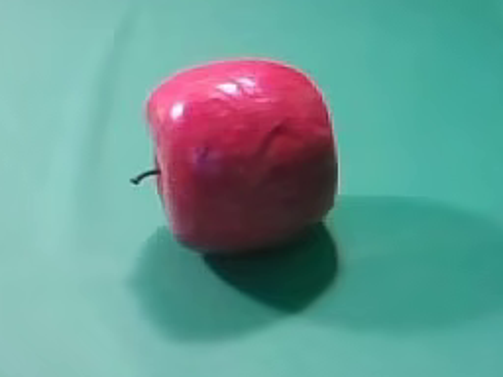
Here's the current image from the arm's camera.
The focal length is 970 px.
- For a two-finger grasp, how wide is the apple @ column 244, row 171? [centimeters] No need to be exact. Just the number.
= 7
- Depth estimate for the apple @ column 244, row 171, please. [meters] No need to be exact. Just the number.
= 0.35
